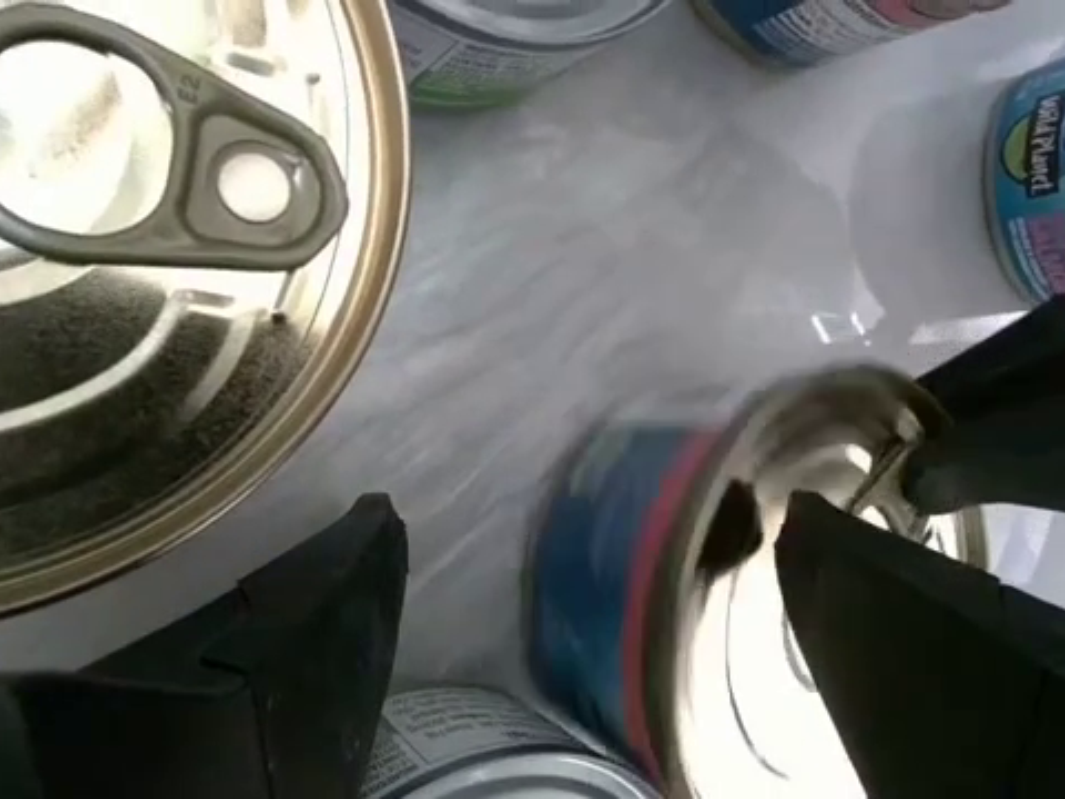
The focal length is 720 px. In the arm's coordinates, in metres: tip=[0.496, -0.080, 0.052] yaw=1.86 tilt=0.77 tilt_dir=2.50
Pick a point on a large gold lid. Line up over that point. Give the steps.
Large gold lid: pixel (74, 287)
Going straight down, the gripper lands at: (488, 521)
Error right in the picture ≈ -0.070 m
Error up in the picture ≈ 0.025 m
Picture right, in the arm's axes = (cos(yaw), sin(yaw)) = (cos(1.86), sin(1.86)) = (-0.285, 0.958)
Picture up, in the arm's axes = (-sin(yaw), cos(yaw)) = (-0.958, -0.285)
Move = error right × picture right + error up × picture up = -0.070 × (-0.285, 0.958) + 0.025 × (-0.958, -0.285) = (-0.004, -0.074) m
Goal = tip + move = (0.496, -0.080) + (-0.004, -0.074) = (0.492, -0.154) m
Distance to move = √((-0.004)² + (-0.074)²) = 0.074 m
Lined up before the move (within 0.02 m)? 0.074 ≥ 0.02, so no
